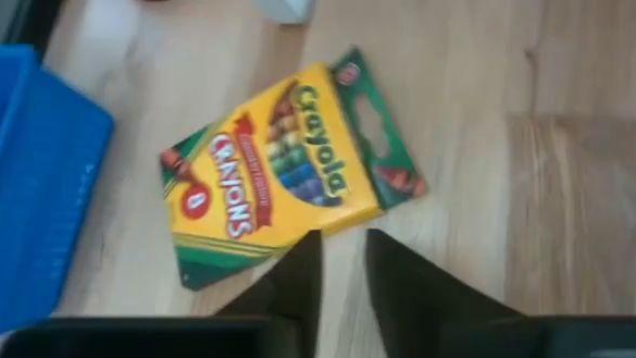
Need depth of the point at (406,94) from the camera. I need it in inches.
5.6 inches
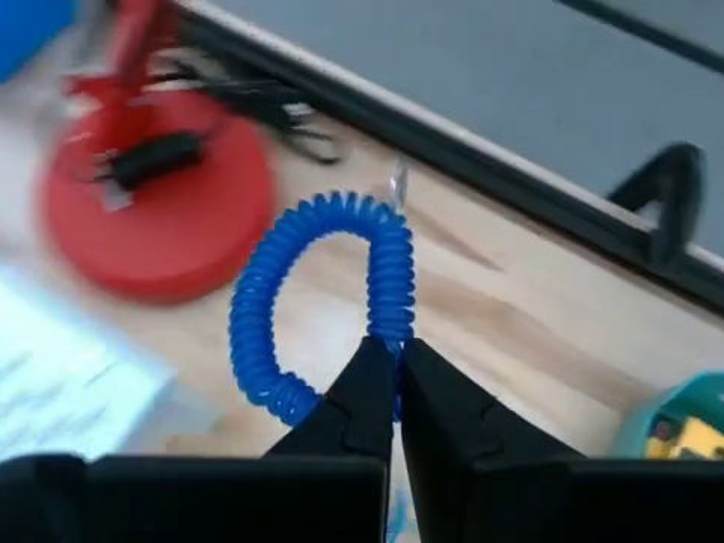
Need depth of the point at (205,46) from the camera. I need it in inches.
14.1 inches
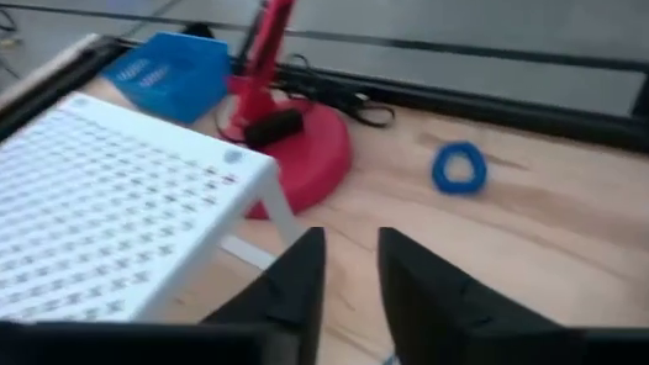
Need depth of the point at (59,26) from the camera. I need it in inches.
139.6 inches
